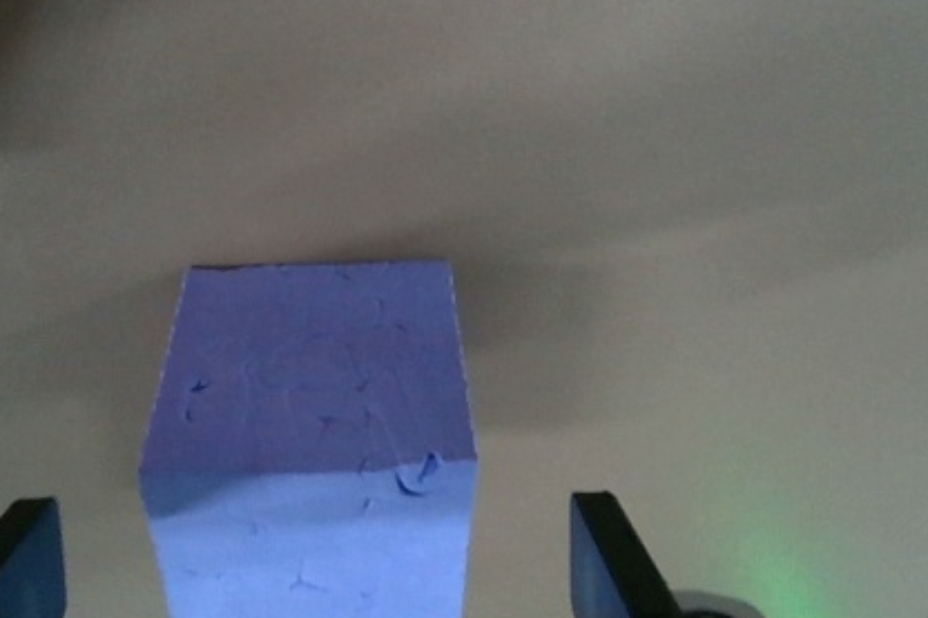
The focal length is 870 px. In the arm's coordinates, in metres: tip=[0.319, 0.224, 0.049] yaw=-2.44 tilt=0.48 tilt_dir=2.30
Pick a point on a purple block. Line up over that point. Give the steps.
Purple block: pixel (308, 454)
Spot straight below the gripper: (318, 505)
Gap right in the image ≈ -0.001 m
Gap up in the image ≈ 0.016 m
Image right, in the arm's axes = (cos(yaw), sin(yaw)) = (cos(-2.44), sin(-2.44)) = (-0.764, -0.645)
Image up, in the arm's axes = (-sin(yaw), cos(yaw)) = (0.645, -0.764)
Move = gap right × image right + gap up × image up = -0.001 × (-0.764, -0.645) + 0.016 × (0.645, -0.764) = (0.011, -0.012) m
New position = tip + move = (0.319, 0.224) + (0.011, -0.012) = (0.330, 0.212) m
Length of the move = √(0.011² + (-0.012)²) = 0.016 m
Lined up before the move (within 0.02 m)? 0.016 < 0.02, so yes
